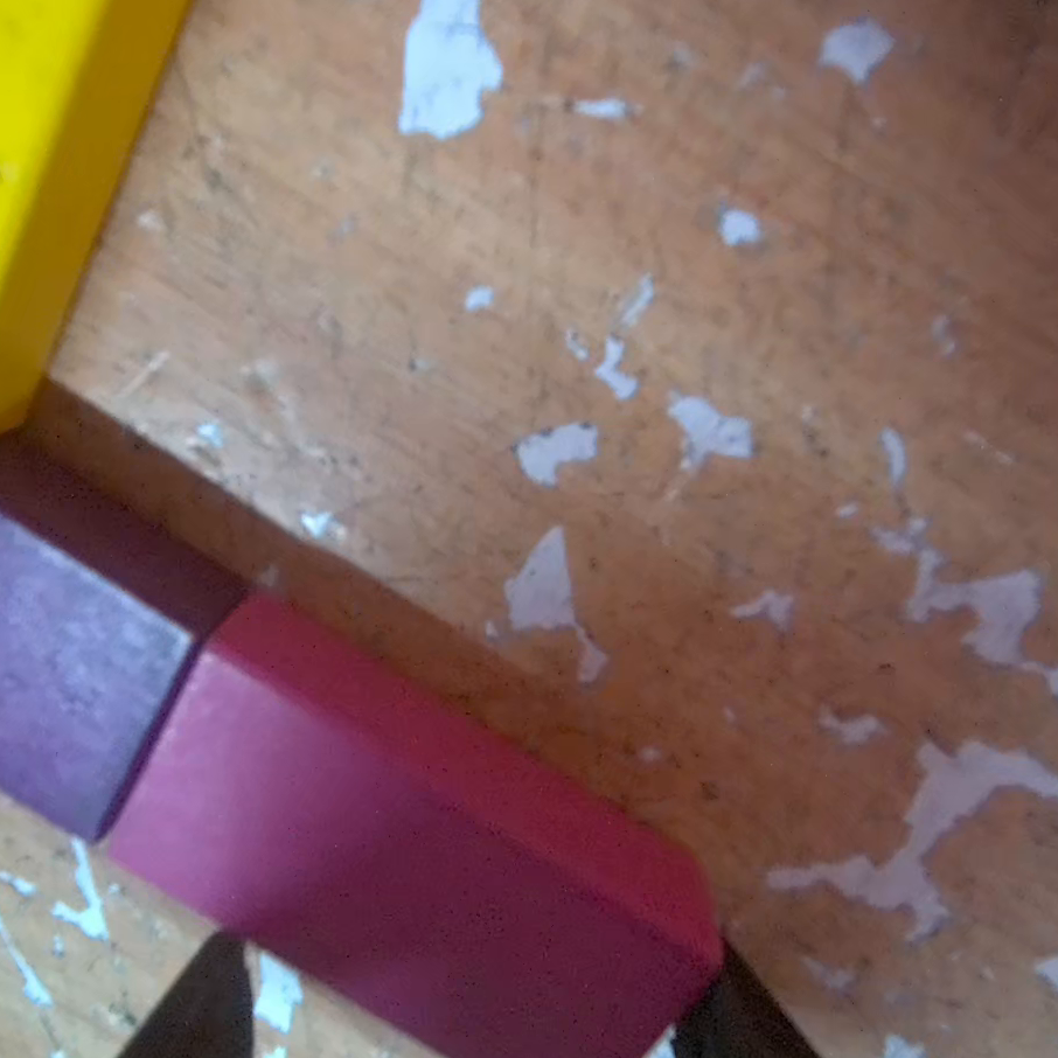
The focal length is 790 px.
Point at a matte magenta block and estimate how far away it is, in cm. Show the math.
Pixel: (333, 814)
Edge pixels: (169, 714), (677, 1018)
Apparent size = √((677 − 169)² + (1018 − 714)²) = 592 px
Actual size ≈ 6.0 cm
Distance = focal length × actual size ÷ apparent size = 790 × 6.0 ÷ 592 = 8.0 cm
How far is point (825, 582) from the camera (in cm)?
8.7
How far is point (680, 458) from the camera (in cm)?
8.5
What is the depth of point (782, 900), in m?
0.097
